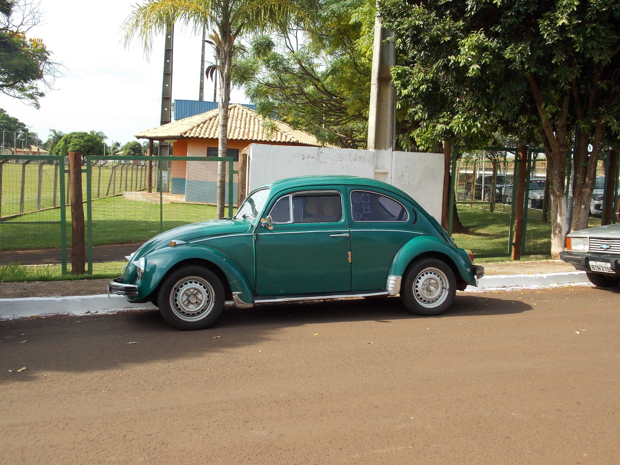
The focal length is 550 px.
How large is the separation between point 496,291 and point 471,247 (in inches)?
188

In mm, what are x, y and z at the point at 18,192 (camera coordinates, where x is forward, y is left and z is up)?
(12367, 6592, 914)

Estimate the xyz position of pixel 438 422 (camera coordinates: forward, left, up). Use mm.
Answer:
(3773, -891, -1315)

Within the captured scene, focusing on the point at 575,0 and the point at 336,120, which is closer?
the point at 575,0

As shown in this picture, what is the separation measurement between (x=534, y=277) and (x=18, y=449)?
7.93m

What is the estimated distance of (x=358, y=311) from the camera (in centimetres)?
705

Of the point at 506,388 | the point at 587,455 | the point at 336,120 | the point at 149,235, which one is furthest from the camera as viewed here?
the point at 336,120

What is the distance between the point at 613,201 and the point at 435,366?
944cm

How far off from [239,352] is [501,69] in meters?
6.70

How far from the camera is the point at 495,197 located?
1168 centimetres

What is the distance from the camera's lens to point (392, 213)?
6.79 m

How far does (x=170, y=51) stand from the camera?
2434 cm

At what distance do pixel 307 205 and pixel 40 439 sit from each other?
3.81 meters

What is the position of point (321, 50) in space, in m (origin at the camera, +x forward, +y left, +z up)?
(16.72, -0.36, 5.56)

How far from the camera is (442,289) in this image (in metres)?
6.76

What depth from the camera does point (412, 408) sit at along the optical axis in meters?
4.00

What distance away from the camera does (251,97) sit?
18188 millimetres

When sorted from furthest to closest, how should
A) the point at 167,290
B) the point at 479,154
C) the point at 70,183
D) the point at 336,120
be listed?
the point at 479,154 → the point at 336,120 → the point at 70,183 → the point at 167,290

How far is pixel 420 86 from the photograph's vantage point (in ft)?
33.4

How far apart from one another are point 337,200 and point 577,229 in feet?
22.9

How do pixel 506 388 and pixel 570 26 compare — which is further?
pixel 570 26

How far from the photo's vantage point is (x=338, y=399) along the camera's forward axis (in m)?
4.16

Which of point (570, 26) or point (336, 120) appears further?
point (336, 120)
